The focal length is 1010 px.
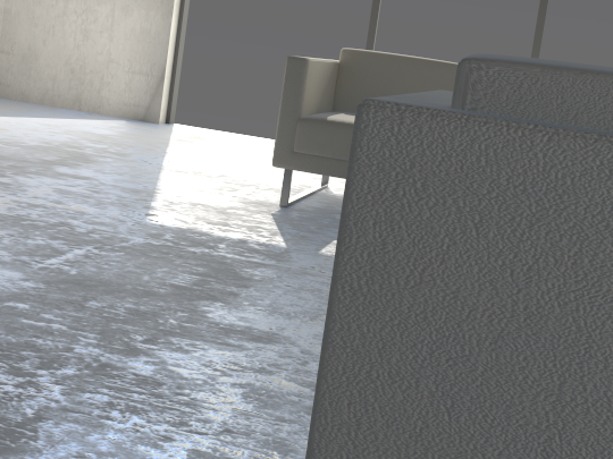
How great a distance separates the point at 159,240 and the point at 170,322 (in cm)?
84

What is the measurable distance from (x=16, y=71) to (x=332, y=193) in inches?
124

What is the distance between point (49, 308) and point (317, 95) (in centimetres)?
212

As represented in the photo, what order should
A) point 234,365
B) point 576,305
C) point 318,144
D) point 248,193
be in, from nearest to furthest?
point 576,305, point 234,365, point 318,144, point 248,193

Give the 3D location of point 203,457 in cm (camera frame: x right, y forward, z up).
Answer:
(-16, 156, -34)

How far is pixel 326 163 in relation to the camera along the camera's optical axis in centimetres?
389

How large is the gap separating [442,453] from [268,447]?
0.64 metres

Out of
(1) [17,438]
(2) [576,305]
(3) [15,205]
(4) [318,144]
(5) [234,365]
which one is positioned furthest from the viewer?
(4) [318,144]

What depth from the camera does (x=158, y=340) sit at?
2.09m

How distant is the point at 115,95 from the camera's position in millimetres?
6578

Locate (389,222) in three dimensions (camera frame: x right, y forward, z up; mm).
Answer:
(83, 1007, 7)

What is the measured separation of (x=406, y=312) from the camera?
3.33 ft

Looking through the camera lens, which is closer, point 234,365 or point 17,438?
point 17,438

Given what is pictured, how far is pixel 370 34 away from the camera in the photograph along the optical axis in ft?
20.7

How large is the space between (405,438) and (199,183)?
331 cm

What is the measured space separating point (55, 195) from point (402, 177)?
271cm

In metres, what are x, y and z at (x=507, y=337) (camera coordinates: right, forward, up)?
(0.20, 1.00, -0.11)

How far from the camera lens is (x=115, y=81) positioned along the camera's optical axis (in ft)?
21.5

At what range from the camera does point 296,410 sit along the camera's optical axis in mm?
1804

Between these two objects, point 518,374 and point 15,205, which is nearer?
point 518,374

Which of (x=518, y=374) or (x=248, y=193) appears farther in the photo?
(x=248, y=193)

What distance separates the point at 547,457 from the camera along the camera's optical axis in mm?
1005

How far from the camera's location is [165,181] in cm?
417
